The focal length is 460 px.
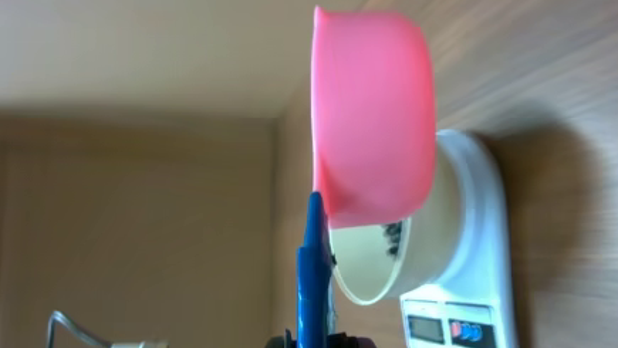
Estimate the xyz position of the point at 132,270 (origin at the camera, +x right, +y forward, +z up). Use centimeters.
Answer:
(-40.9, 107.8, -22.6)

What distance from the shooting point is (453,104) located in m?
0.455

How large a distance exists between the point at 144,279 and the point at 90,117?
1.326 ft

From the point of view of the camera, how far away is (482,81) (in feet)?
1.363

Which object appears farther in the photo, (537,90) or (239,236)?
(239,236)

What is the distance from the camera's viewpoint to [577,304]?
0.304 m

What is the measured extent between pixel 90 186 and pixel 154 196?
14.3cm

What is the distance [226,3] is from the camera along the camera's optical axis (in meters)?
0.684

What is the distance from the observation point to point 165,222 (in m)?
1.112

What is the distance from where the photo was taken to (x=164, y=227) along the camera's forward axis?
110.9cm

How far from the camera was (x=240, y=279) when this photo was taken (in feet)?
3.707

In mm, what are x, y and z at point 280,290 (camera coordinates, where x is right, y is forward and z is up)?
(-65, 1062, -271)

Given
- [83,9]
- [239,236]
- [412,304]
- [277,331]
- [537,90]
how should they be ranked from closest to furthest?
[537,90]
[412,304]
[83,9]
[277,331]
[239,236]

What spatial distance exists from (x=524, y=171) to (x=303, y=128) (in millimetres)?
628

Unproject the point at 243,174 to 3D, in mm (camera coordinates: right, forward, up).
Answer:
(-163, 1173, -1)

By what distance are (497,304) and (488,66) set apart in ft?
0.679

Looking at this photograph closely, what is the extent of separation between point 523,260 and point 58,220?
40.18 inches

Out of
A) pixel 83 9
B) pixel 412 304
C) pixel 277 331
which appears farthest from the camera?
pixel 277 331

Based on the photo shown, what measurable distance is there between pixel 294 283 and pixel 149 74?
1.685 feet

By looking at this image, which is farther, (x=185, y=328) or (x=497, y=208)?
(x=185, y=328)

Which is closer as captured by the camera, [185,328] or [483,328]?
[483,328]

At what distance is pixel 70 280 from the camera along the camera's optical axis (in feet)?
3.429

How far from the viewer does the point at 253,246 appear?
1.149 m
